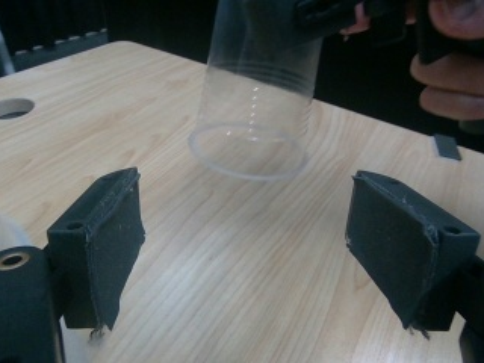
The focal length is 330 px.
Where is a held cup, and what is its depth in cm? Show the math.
Position in the image: (254, 97)
Opposite edges: (204, 79), (312, 95)
Span in pixels = √((312 - 204)² + (95 - 79)²) = 109 px
True span ≈ 5.5 cm
Depth = focal length × true span / span in pixels = 330 × 5.5 / 109 = 16.7 cm
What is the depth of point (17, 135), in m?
0.327
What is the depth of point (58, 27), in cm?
211.1
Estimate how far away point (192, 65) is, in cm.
48.7
